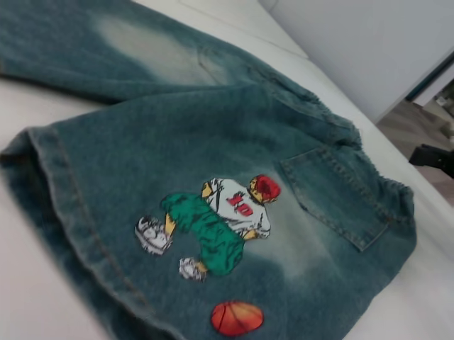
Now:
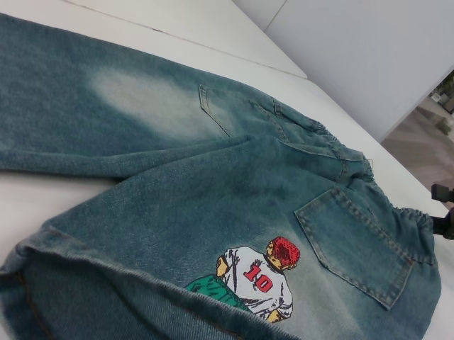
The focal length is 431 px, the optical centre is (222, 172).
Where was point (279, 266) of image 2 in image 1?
[260, 199]
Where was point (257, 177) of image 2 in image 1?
[247, 123]
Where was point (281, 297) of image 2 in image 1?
[259, 223]
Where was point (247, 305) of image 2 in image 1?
[227, 223]
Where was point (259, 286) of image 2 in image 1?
[240, 211]
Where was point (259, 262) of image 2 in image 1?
[242, 193]
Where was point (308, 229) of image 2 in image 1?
[291, 176]
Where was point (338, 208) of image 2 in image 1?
[323, 166]
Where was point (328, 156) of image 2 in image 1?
[317, 118]
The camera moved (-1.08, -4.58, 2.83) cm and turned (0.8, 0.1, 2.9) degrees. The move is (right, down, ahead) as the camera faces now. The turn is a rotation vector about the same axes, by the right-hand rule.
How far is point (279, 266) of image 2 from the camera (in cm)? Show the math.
Same point in image 1: (260, 199)
Lens distortion: small
With the camera's turn undone = (260, 199) rotated by (-0.8, -0.1, -2.9) degrees = (261, 203)
Parallax in y = 203 − 266 = -63 px
Pixels from centre = 203 − 172 = 31 px
Depth = (focal length × move down − pixels from centre × move ahead) ÷ parallax = (431 × (-4.58) − 31 × 2.83) ÷ (-63) = (-1973.98 − 87.73) ÷ (-63) = -2061.71 ÷ (-63) = 32.7 cm
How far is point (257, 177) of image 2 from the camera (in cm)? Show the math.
Same point in image 1: (247, 123)
Lens distortion: small
With the camera's turn undone = (247, 123) rotated by (-0.8, -0.1, -2.9) degrees = (244, 128)
Parallax in y = 128 − 177 = -49 px
Pixels from centre = 128 − 172 = -44 px
Depth = (focal length × move down − pixels from centre × move ahead) ÷ parallax = (431 × (-4.58) − (-44) × 2.83) ÷ (-49) = (-1973.98 − (-124.52)) ÷ (-49) = -1849.46 ÷ (-49) = 37.7 cm
